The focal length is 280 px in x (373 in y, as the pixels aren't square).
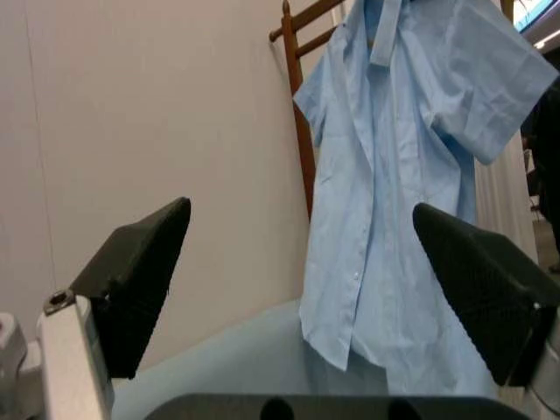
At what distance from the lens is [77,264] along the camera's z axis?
20.95 inches

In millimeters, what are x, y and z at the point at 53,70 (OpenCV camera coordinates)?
(-436, -206, 550)

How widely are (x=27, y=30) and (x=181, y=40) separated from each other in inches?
12.48

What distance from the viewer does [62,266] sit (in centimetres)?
51.4

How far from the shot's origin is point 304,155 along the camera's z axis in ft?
3.31

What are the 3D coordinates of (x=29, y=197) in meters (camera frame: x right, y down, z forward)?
(-0.437, -0.018, 0.497)

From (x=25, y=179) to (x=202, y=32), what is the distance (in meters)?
0.50

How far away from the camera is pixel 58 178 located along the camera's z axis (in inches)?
20.85

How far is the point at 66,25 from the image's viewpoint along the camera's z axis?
0.57 m

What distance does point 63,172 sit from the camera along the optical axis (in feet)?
1.76

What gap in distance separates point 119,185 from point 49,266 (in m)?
0.17

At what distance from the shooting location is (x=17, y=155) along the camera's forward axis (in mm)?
496

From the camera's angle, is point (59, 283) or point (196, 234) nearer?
point (59, 283)

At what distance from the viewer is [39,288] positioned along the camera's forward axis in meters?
0.49

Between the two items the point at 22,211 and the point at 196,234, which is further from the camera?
the point at 196,234

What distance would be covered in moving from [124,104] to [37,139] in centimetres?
17.2

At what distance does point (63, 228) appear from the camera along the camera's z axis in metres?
0.52

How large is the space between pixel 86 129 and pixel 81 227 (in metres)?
0.15

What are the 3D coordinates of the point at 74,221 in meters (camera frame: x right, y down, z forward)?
(-0.385, 0.015, 0.537)

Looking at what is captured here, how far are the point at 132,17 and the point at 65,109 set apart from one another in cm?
23.7
